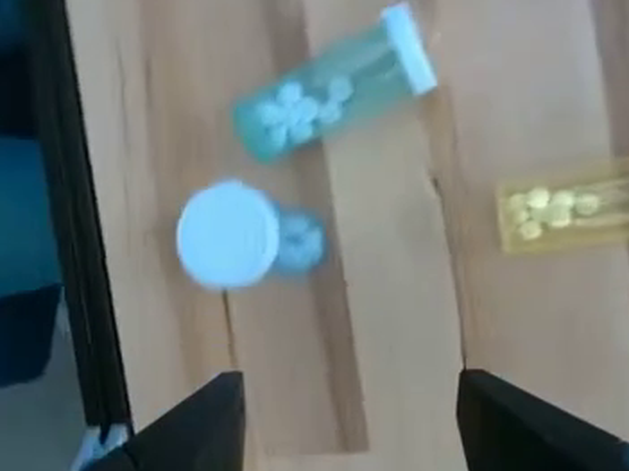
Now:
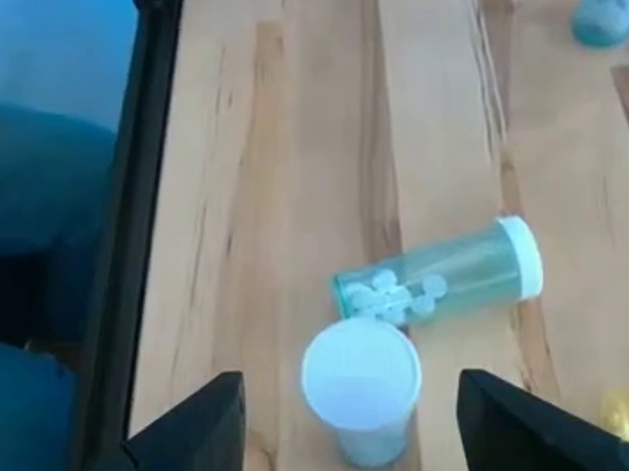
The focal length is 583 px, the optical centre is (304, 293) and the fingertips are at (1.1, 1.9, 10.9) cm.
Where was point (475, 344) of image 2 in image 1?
[387, 140]
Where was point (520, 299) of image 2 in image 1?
[418, 94]
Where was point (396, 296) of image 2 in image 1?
[303, 108]
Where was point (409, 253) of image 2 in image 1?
[314, 57]
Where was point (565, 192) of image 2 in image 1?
out of view
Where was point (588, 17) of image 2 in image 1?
out of view
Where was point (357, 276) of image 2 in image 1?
[261, 97]
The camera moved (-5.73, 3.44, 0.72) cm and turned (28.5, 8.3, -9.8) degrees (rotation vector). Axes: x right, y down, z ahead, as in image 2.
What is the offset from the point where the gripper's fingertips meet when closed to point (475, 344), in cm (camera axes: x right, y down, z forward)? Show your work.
Same point in image 1: (387, 140)
Lens distortion: small
With the camera's turn undone = (387, 140) rotated by (-28.5, -8.3, 9.8) degrees = (300, 444)
Parallax in x = 300 − 475 = -175 px
Pixels from centre = 300 − 304 = -4 px
Depth = (focal length × move right − pixels from centre × move ahead) / parallax = (583 × (-5.73) − (-4) × 0.72) / (-175) = (-3340.59 − (-2.88)) / (-175) = -3337.71 / (-175) = 19.1 cm
Right of the camera = (x − centre x) × depth / focal length = (475 − 304) × 19.1 / 583 = 5.6 cm
Down from the camera = (y − centre y) × depth / focal length = (344 − 293) × 19.1 / 583 = 1.7 cm
From the fingertips = (right, down, depth) − fingertips = (5.6, 1.7, 19.1) − (1.1, 1.9, 10.9) = (4.5, -0.2, 8.2) cm
Between the fingers? no
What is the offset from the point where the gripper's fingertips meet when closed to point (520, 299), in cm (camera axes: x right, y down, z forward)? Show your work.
Same point in image 1: (418, 94)
Lens distortion: small
With the camera's turn undone = (418, 94) rotated by (-28.5, -8.3, 9.8) degrees = (334, 406)
Parallax in x = 334 − 520 = -186 px
Pixels from centre = 334 − 304 = 30 px
Depth = (focal length × move right − pixels from centre × move ahead) / parallax = (583 × (-5.73) − 30 × 0.72) / (-186) = (-3340.59 − 21.6) / (-186) = -3362.19 / (-186) = 18.1 cm
Right of the camera = (x − centre x) × depth / focal length = (520 − 304) × 18.1 / 583 = 6.7 cm
Down from the camera = (y − centre y) × depth / focal length = (299 − 293) × 18.1 / 583 = 0.2 cm
From the fingertips = (right, down, depth) − fingertips = (6.7, 0.2, 18.1) − (1.1, 1.9, 10.9) = (5.6, -1.7, 7.2) cm
Between the fingers? no
